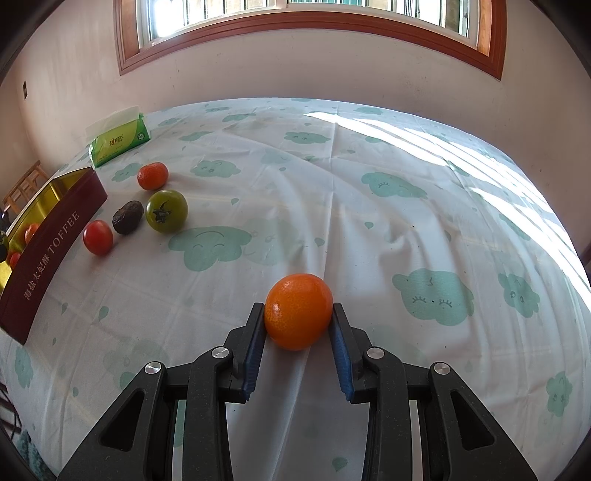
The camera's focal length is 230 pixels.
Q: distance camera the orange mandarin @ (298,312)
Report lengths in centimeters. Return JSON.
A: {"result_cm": 10.1}
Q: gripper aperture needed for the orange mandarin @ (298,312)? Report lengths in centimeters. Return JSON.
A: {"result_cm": 3.2}
